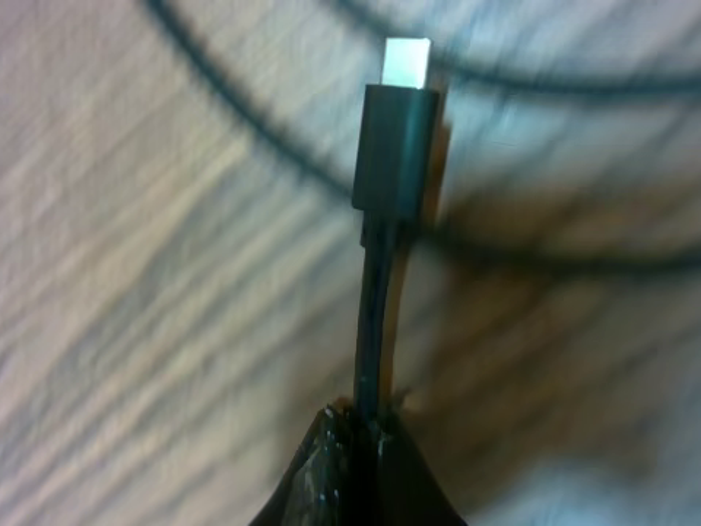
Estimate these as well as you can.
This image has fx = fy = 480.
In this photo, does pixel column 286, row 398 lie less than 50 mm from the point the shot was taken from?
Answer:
No
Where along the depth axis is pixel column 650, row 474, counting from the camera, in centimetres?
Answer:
About 8.4 cm
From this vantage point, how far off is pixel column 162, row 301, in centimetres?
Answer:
About 11.2 cm
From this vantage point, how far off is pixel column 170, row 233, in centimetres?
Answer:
About 10.9 cm
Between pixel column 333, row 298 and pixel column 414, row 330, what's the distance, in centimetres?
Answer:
About 1.8 cm
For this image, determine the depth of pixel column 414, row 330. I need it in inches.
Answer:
About 3.7 in
